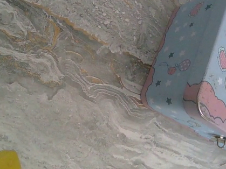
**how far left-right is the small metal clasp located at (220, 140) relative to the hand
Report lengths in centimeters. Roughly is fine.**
Around 10 centimeters right.

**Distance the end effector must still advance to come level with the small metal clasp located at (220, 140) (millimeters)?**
Around 96 millimeters forward.

